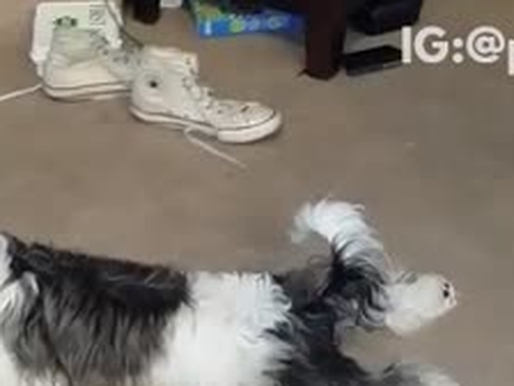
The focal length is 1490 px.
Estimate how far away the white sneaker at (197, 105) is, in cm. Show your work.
Opposite edges: (132, 77), (282, 117)
True size parallel to the image plane ≈ 26.0 cm
Apparent size = √((282 - 132)² + (117 - 77)²) = 155 px
Distance from the camera = focal length × true size / apparent size = 1490 × 26.0 / 155 = 249.9 cm
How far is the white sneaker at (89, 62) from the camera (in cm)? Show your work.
Opposite edges: (40, 64), (136, 64)
True size parallel to the image plane ≈ 16.7 cm
Apparent size = 136 - 40 = 96 px
Distance from the camera = focal length × true size / apparent size = 1490 × 16.7 / 96 = 259.2 cm
